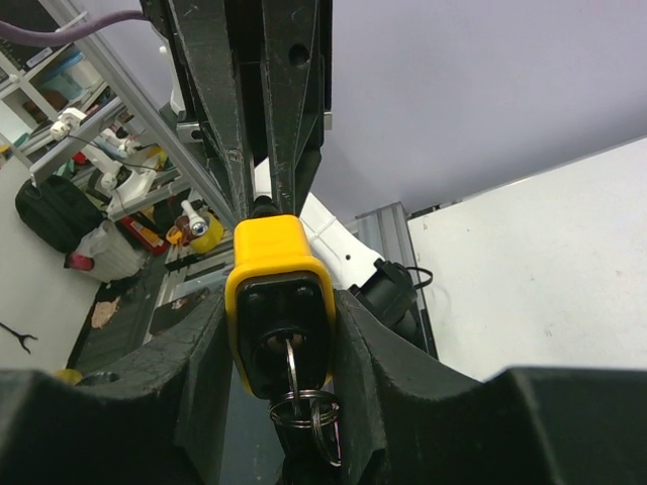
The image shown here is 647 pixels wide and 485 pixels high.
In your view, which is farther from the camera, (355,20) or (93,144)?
(93,144)

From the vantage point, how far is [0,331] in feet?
6.782

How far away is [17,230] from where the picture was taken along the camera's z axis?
2297mm

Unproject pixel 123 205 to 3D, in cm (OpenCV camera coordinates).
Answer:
(-63.8, -11.8, 135.4)

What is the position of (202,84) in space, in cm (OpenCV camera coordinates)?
(-4.5, -5.9, 16.1)

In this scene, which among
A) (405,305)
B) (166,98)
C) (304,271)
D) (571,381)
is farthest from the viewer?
(166,98)

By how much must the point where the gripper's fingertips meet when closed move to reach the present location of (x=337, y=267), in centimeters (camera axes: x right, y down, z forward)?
(3.0, 1.2, 38.7)

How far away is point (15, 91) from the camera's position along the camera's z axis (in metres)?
2.442

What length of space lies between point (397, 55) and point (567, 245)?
364 mm

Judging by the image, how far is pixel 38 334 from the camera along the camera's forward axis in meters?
2.254

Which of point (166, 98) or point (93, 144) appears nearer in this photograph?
point (166, 98)

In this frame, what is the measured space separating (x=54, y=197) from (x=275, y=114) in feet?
8.433

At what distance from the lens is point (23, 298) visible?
7.314ft

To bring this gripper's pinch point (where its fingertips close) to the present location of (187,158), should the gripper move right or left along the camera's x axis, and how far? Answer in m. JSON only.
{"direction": "left", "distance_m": 0.216}

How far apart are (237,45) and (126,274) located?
9.073ft

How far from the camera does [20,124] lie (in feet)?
8.240

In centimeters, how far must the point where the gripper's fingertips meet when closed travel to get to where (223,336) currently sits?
3.6

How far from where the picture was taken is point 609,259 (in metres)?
0.595

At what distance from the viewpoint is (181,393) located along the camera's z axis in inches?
2.78

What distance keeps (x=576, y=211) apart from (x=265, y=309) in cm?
67.7

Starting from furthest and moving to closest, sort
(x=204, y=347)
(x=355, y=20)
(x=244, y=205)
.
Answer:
1. (x=355, y=20)
2. (x=244, y=205)
3. (x=204, y=347)

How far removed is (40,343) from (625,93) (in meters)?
2.639

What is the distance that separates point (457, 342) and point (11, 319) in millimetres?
2375

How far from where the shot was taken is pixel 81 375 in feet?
7.417

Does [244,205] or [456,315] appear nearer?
[244,205]

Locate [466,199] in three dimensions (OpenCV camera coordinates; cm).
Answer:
(26.0, -7.9, 82.4)

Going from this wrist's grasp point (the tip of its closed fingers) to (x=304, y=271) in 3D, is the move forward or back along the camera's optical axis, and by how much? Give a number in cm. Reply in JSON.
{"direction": "back", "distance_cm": 3.2}
